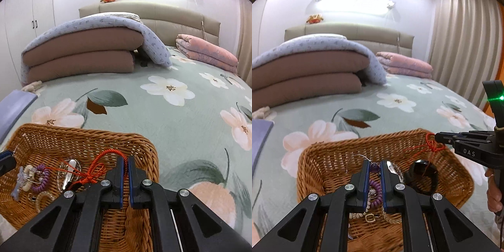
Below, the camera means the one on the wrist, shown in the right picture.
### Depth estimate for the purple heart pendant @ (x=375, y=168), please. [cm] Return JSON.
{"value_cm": 11.5}

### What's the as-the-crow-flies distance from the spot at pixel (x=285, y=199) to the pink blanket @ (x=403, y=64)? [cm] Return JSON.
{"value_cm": 130.5}

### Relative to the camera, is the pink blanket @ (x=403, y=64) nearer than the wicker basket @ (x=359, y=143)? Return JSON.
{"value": false}

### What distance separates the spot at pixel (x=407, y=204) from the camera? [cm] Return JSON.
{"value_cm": 5.9}

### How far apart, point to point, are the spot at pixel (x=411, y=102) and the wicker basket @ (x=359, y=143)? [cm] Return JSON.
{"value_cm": 42.7}

